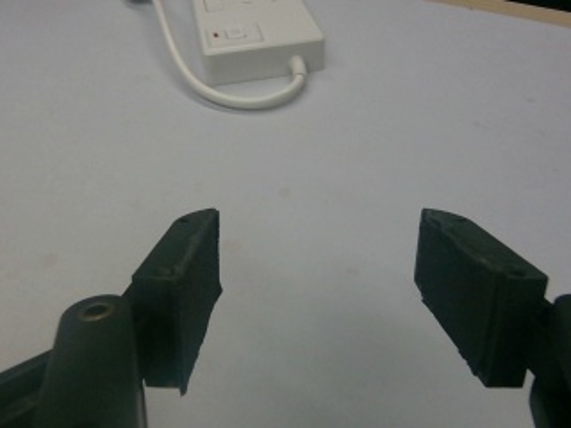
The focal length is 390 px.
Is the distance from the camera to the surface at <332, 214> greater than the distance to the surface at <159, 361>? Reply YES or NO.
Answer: YES
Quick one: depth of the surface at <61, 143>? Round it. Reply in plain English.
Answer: Approximately 24 centimetres.
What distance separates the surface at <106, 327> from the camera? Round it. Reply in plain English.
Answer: It's 6 centimetres away.
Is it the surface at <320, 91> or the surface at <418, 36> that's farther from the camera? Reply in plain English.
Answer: the surface at <418, 36>
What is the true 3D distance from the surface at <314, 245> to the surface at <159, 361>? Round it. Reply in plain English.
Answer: About 13 centimetres, straight-line.
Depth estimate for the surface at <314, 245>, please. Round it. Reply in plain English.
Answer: 19 centimetres or so.
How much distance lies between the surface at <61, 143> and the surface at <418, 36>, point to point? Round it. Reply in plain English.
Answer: Estimated: 28 centimetres.
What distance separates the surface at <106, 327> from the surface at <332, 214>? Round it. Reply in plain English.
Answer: It's about 15 centimetres.
